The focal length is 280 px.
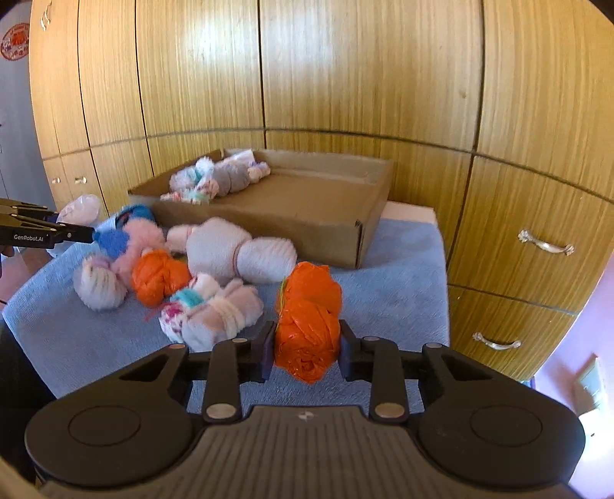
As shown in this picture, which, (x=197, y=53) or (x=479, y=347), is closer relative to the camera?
(x=197, y=53)

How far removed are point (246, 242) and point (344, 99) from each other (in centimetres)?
25.9

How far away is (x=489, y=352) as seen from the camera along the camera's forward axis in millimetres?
474

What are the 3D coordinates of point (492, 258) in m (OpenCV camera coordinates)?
(0.288, -0.002, 0.377)

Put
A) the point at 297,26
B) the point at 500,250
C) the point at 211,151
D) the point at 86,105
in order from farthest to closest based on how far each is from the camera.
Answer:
the point at 86,105
the point at 211,151
the point at 500,250
the point at 297,26

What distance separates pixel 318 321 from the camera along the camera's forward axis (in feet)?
0.373

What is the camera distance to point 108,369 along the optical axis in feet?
0.506

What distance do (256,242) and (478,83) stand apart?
0.324 metres

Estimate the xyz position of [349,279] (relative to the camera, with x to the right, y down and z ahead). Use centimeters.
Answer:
(3.4, 1.6, 22.6)

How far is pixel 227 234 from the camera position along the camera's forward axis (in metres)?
0.216

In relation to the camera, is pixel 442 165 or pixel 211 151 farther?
pixel 211 151

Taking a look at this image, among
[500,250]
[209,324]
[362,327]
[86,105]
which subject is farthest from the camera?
[86,105]

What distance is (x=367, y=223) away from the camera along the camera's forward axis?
22.8 centimetres

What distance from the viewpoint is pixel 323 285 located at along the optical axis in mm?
128

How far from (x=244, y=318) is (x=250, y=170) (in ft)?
0.935

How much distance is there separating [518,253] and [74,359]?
1.800 feet

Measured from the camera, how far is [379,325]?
188mm

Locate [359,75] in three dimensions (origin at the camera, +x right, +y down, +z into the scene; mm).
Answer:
(70, -241, 315)

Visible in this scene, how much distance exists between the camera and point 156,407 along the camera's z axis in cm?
5.3

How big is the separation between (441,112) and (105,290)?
16.11 inches

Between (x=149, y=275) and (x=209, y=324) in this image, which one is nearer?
(x=209, y=324)

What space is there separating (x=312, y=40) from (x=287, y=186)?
0.216 m

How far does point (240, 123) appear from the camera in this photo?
0.423 metres
